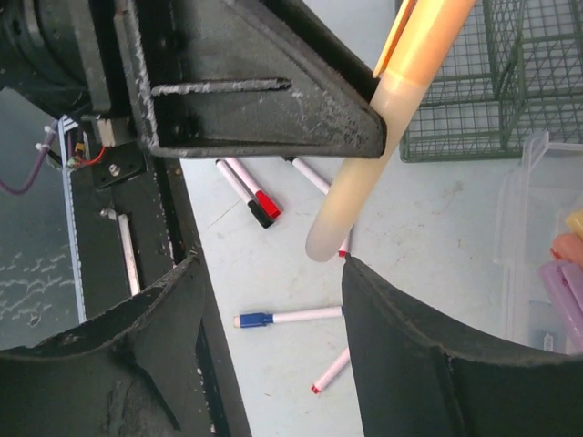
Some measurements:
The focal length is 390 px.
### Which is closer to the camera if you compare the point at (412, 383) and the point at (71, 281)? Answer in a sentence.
Between the point at (412, 383) and the point at (71, 281), the one more in the foreground is the point at (412, 383).

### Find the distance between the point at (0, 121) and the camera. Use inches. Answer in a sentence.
The estimated depth of the point at (0, 121) from the camera is 22.5 inches.

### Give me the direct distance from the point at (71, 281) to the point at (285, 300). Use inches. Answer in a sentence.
A string stretched from the point at (71, 281) to the point at (285, 300) would measure 10.2 inches.

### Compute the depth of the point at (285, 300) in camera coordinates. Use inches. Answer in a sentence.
The range from the camera to the point at (285, 300) is 15.4 inches.

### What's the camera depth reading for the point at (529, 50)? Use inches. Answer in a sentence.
The point at (529, 50) has a depth from the camera of 16.2 inches.

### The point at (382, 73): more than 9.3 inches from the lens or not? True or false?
False.

